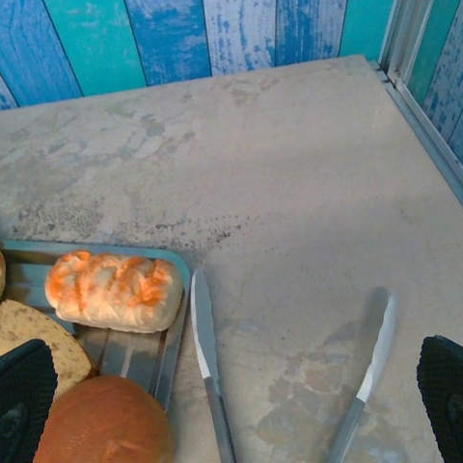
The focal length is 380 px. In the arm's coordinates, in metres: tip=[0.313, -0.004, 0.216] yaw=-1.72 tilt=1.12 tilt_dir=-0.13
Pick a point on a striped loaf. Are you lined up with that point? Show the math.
Striped loaf: at (114, 289)
Going straight down, the gripper lands at: (254, 452)
Gap right in the picture ~ -0.103 m
Gap up in the picture ~ 0.105 m
Picture right, in the arm's axes = (cos(yaw), sin(yaw)) = (cos(-1.72), sin(-1.72)) = (-0.149, -0.989)
Picture up, in the arm's axes = (-sin(yaw), cos(yaw)) = (0.989, -0.149)
Move = gap right * picture right + gap up * picture up = -0.103 * (-0.149, -0.989) + 0.105 * (0.989, -0.149) = (0.119, 0.086) m
Target = tip + move = (0.313, -0.004) + (0.119, 0.086) = (0.432, 0.082) m
Length of the move = sqrt(0.119**2 + 0.086**2) = 0.147 m
Lined up (within 0.02 m)? 0.147 >= 0.02, so no
